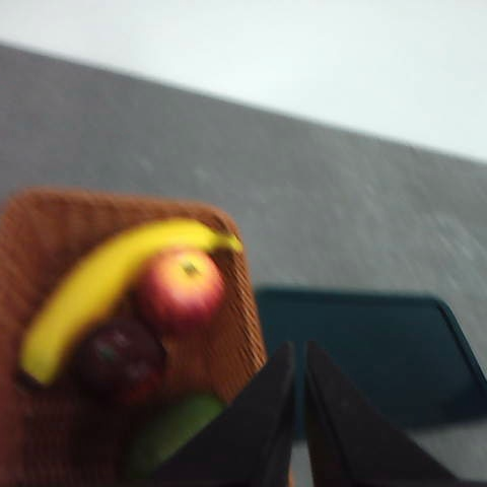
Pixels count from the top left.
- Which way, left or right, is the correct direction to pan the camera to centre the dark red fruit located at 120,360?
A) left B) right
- A) left
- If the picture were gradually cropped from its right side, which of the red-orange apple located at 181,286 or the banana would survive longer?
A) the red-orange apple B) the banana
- B) the banana
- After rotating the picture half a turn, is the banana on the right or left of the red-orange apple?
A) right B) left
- A) right
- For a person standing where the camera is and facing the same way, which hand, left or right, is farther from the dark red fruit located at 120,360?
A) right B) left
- A) right
